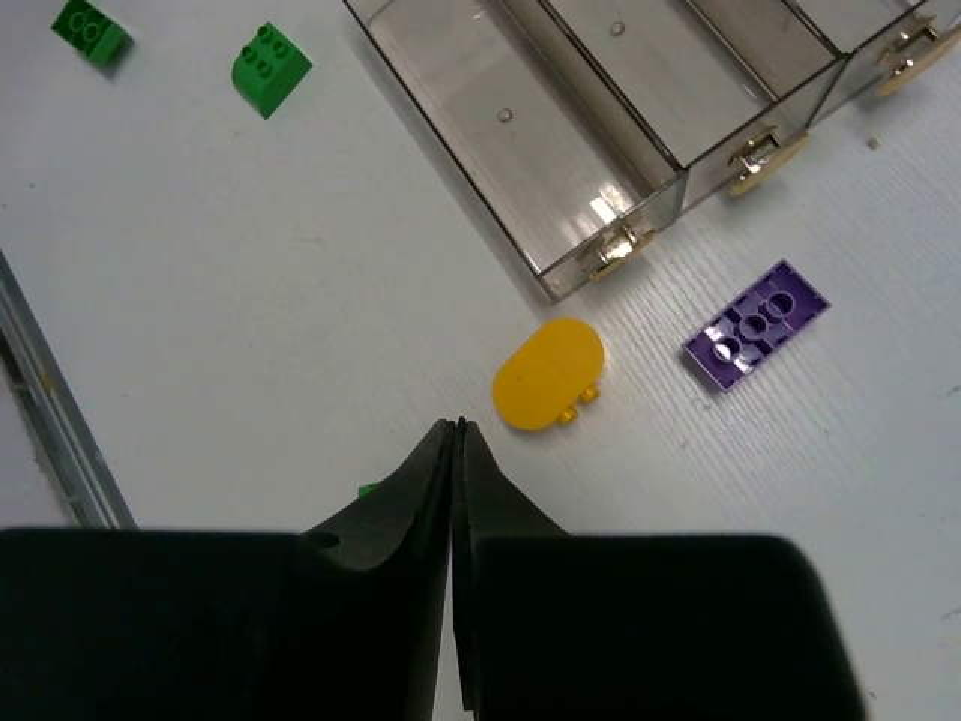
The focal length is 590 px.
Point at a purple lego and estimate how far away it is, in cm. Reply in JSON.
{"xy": [775, 308], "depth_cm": 28.9}
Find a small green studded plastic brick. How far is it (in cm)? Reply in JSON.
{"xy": [272, 66], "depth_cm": 36.5}
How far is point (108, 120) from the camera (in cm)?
41.9
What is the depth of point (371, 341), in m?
0.353
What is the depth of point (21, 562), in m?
0.032
